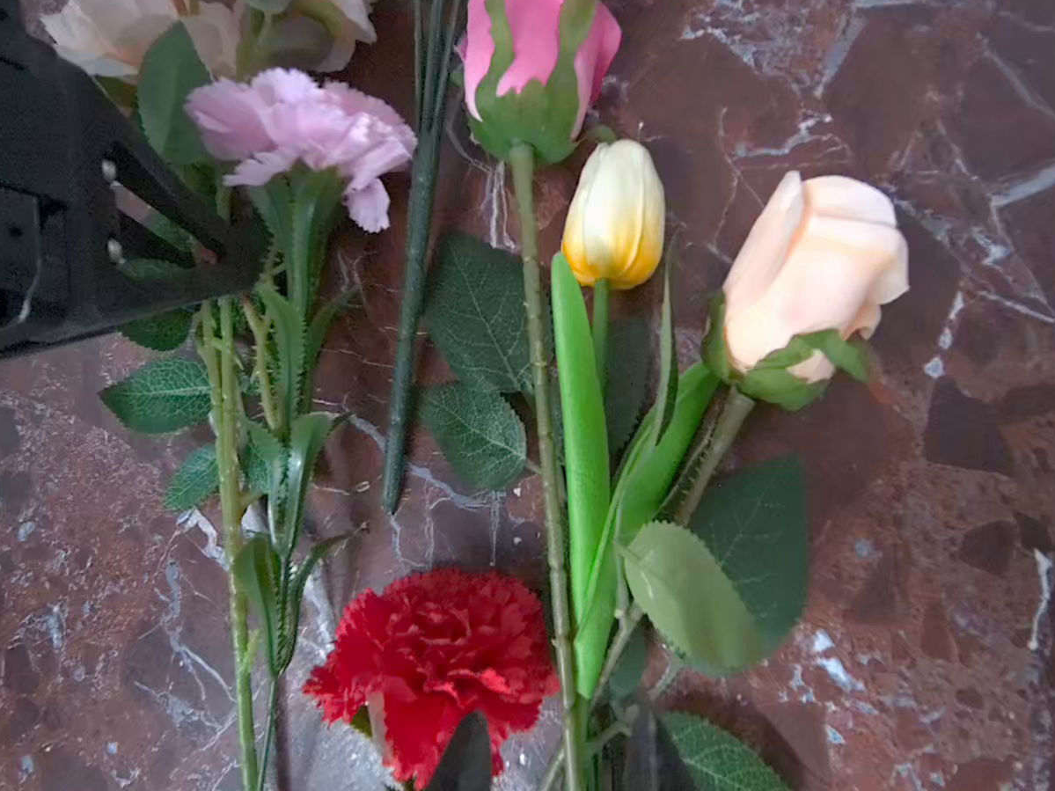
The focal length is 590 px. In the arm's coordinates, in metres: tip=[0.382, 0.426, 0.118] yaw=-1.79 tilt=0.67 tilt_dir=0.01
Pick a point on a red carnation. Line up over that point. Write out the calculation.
Red carnation: at (431, 665)
Where the gripper would land: (605, 643)
Gap right in the image ~ -0.043 m
Gap up in the image ~ -0.003 m
Image right, in the arm's axes = (cos(yaw), sin(yaw)) = (cos(-1.79), sin(-1.79)) = (-0.217, -0.976)
Image up, in the arm's axes = (-sin(yaw), cos(yaw)) = (0.976, -0.217)
Move = gap right * image right + gap up * image up = -0.043 * (-0.217, -0.976) + (-0.003) * (0.976, -0.217) = (0.006, 0.043) m
Goal = tip + move = (0.382, 0.426) + (0.006, 0.043) = (0.388, 0.469) m
Length of the move = sqrt(0.006**2 + 0.043**2) = 0.043 m
Lined up to begin with (within 0.02 m)? 0.043 >= 0.02, so no
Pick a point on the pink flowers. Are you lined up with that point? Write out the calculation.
Pink flowers: at (307, 127)
Where the gripper would land: (605, 643)
Gap right in the image ~ -0.083 m
Gap up in the image ~ 0.139 m
Image right, in the arm's axes = (cos(yaw), sin(yaw)) = (cos(-1.79), sin(-1.79)) = (-0.217, -0.976)
Image up, in the arm's axes = (-sin(yaw), cos(yaw)) = (0.976, -0.217)
Move = gap right * image right + gap up * image up = -0.083 * (-0.217, -0.976) + 0.139 * (0.976, -0.217) = (0.154, 0.051) m
Goal = tip + move = (0.382, 0.426) + (0.154, 0.051) = (0.536, 0.477) m
Length of the move = sqrt(0.154**2 + 0.051**2) = 0.162 m
Lined up (within 0.02 m)? 0.162 >= 0.02, so no
